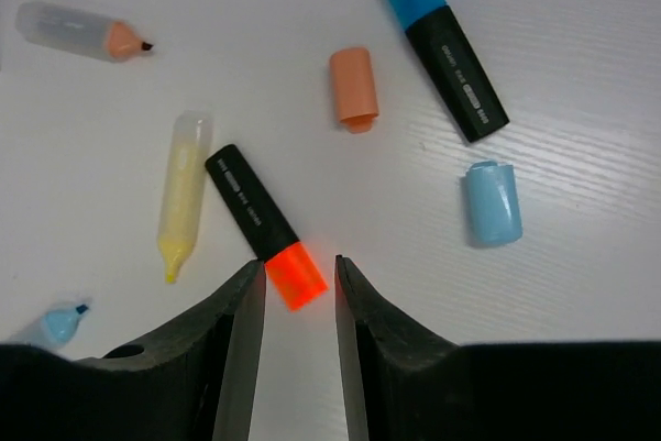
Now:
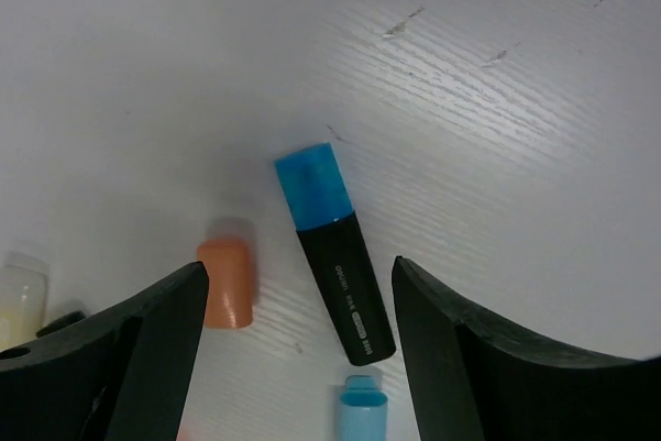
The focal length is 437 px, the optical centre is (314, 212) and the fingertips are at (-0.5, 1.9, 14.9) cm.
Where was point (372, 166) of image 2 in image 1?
out of view
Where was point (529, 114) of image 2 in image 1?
out of view
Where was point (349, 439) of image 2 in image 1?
[483, 206]
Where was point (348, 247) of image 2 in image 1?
[449, 29]
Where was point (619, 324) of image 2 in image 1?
out of view
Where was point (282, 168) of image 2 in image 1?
out of view
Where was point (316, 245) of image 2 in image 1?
[422, 31]
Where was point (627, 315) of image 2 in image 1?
out of view
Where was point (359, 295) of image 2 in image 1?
[466, 69]
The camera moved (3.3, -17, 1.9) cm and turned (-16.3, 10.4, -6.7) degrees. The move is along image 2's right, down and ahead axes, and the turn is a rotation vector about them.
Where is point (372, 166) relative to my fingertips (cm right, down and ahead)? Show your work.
In image 1: out of view, so can't triangulate
Estimated depth ≈ 19.4 cm
Right of the camera = (x - centre x) × depth / focal length = (372 - 314) × 19.4 / 437 = 2.6 cm
Down from the camera = (y - centre y) × depth / focal length = (166 - 212) × 19.4 / 437 = -2.0 cm
Offset = (right, down, depth) - fingertips = (2.6, -2.0, 19.4) - (-0.5, 1.9, 14.9) = (3.1, -3.9, 4.5) cm
Between the fingers? no
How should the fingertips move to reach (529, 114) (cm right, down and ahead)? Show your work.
In image 1: out of view, so can't triangulate
Estimated depth ≈ 18.6 cm
Right of the camera ≈ 9.3 cm
Down from the camera ≈ -4.2 cm
Offset = (right, down, depth) - fingertips = (9.3, -4.2, 18.6) - (-0.5, 1.9, 14.9) = (9.8, -6.1, 3.7) cm
Between the fingers? no
